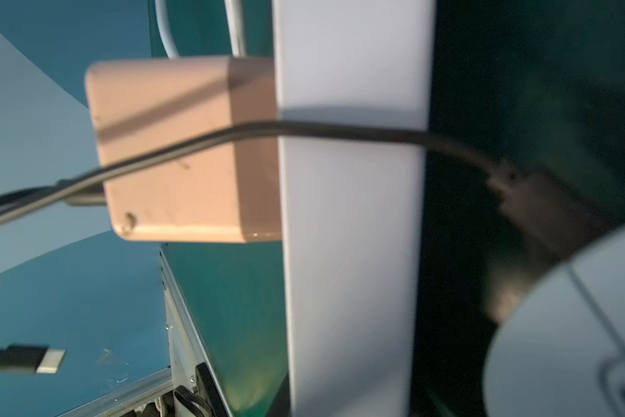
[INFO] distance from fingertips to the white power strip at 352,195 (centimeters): 6.7
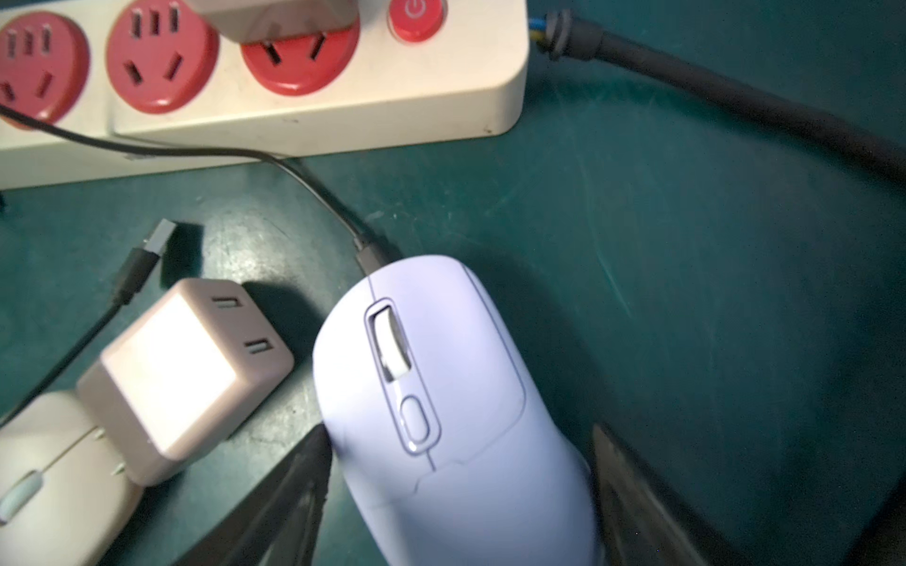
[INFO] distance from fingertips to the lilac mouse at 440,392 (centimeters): 2.7
